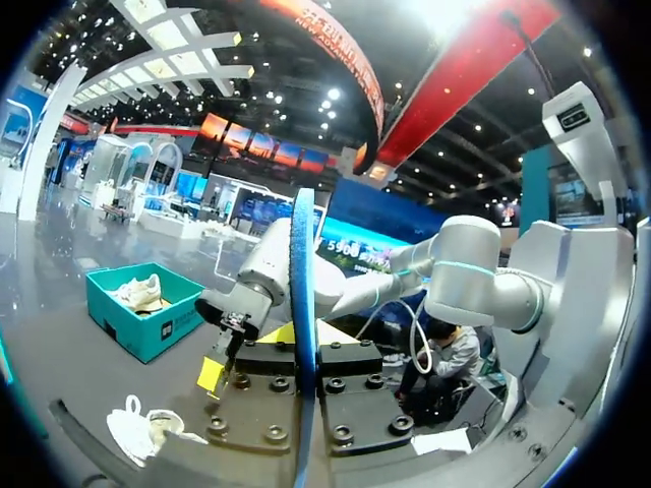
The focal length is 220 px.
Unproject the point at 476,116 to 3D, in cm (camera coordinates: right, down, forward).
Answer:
(372.2, -298.1, 335.2)

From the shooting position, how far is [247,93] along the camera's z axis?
484.1 centimetres

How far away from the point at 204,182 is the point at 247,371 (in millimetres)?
7116

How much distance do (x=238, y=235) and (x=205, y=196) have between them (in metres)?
1.64

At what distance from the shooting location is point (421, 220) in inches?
87.38

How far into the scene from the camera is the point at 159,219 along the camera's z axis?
395.5 cm

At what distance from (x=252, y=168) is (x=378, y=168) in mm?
4043

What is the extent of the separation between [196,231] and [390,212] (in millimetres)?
4677

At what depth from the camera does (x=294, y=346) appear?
0.275ft

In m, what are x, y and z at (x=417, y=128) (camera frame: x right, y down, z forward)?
(2.436, -2.810, 4.331)

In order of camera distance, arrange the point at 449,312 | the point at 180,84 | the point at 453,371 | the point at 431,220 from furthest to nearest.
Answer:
the point at 180,84 > the point at 431,220 > the point at 453,371 > the point at 449,312

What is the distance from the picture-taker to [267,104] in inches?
207.70

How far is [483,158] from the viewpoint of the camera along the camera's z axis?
14.621 feet

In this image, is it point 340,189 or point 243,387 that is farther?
point 340,189

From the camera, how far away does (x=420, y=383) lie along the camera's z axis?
4.511ft

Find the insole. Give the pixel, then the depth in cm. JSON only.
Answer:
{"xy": [303, 336], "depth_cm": 8.1}

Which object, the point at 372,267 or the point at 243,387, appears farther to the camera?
the point at 372,267

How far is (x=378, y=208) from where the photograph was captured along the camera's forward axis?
89.21 inches
